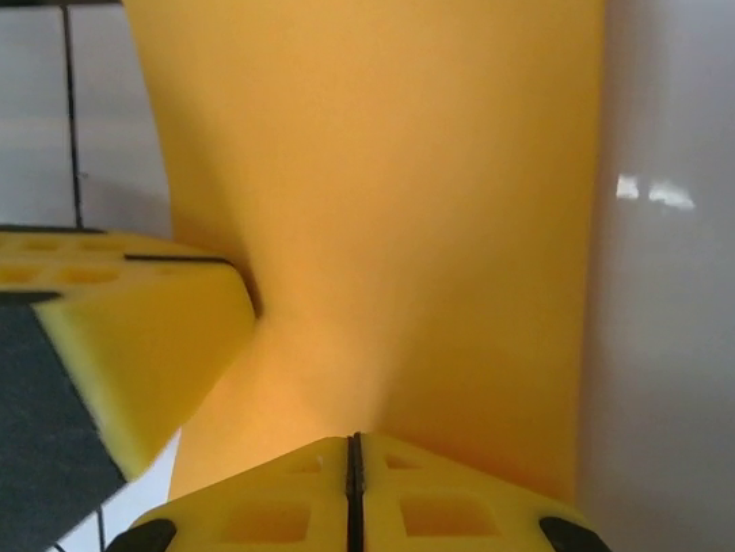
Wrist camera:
farther from camera: the point at (x=665, y=267) or the point at (x=209, y=213)?
(A) the point at (x=665, y=267) (B) the point at (x=209, y=213)
Answer: B
What's the distance to the point at (x=415, y=88) from the camera position?
(A) 0.168m (B) 0.080m
Answer: B
Find the real distance, not the image one, between the point at (x=415, y=88) and the point at (x=528, y=425).
(A) 0.054m (B) 0.193m (C) 0.102m
Answer: A
Tell me the distance between the camera and the point at (x=255, y=107).
(A) 0.100m (B) 0.046m (C) 0.021m
Answer: A
is the camera less than 0.11m away from the point at (x=528, y=425)
(A) Yes (B) No
Answer: A
